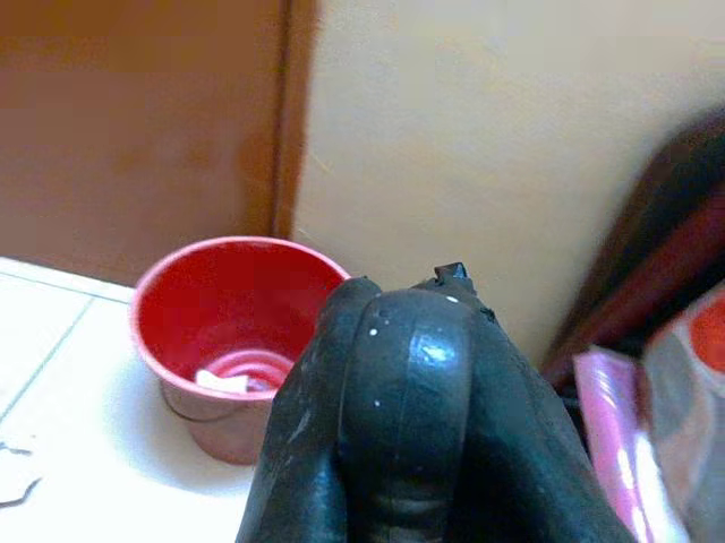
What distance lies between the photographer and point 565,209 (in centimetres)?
60.7

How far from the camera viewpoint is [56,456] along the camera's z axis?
717 mm

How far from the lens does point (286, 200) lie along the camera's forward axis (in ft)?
2.280

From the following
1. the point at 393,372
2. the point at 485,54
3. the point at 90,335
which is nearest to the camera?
the point at 393,372

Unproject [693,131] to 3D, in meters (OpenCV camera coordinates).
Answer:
(0.371, -0.151, 0.511)

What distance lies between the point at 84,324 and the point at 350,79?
69.5cm

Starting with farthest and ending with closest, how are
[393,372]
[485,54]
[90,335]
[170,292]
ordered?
[90,335]
[170,292]
[485,54]
[393,372]

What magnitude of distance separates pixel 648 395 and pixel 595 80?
1.250 feet

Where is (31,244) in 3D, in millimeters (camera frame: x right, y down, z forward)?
(-622, -40, 856)

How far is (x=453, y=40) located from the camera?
49.1cm

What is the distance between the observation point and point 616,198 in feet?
1.903

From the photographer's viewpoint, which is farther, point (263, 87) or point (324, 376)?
point (263, 87)

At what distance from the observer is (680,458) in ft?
1.612

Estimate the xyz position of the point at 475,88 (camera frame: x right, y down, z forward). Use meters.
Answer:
(0.129, -0.203, 0.524)

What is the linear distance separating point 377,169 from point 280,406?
57.4 centimetres

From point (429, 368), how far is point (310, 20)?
53.1cm

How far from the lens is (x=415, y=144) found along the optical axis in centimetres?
58.4

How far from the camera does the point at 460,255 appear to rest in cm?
69.4

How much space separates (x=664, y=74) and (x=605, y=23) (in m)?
0.088

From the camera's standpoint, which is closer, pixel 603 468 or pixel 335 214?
pixel 603 468

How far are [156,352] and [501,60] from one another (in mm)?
583

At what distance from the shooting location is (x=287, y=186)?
674 millimetres

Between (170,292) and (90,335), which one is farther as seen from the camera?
(90,335)
